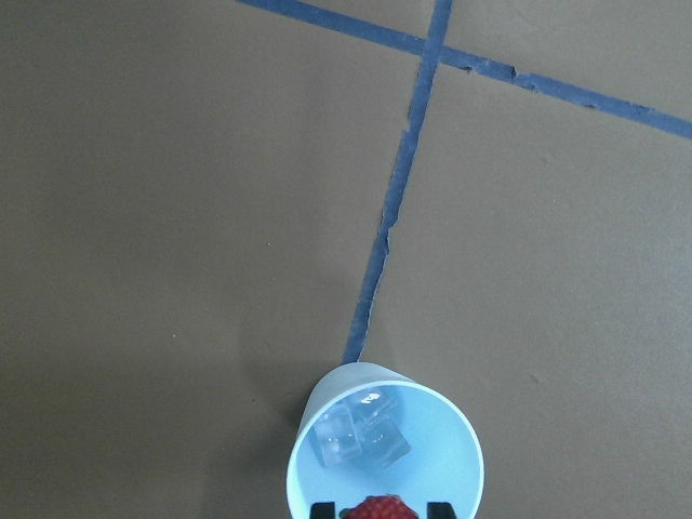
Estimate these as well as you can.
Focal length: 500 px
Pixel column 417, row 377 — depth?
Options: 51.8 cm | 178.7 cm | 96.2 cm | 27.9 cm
27.9 cm
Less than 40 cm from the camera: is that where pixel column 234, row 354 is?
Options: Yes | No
Yes
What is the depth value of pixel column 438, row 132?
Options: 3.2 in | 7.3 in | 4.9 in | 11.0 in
11.0 in
